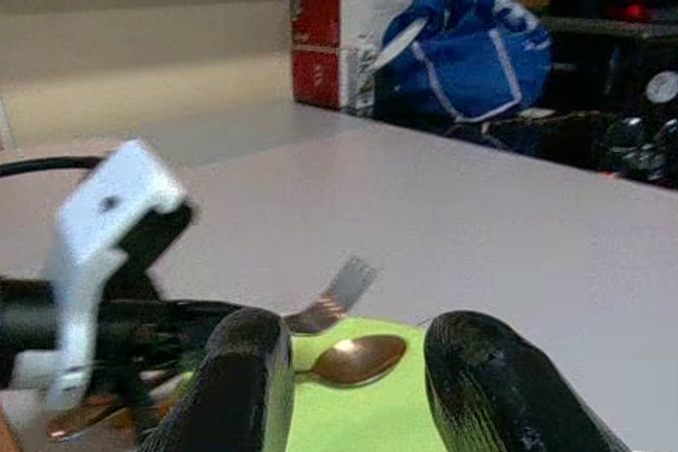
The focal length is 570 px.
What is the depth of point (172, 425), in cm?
6.6
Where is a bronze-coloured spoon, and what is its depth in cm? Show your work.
Position in the image: (352, 361)
Edges: (310, 370), (405, 351)
Span in pixels = sqrt((405 - 310)^2 + (370 - 351)^2) = 97 px
Actual span: about 6.3 cm
Distance from the camera = focal length * actual span / span in pixels = 570 * 6.3 / 97 = 37.0 cm
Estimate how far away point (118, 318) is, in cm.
24.3
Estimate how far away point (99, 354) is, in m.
0.24
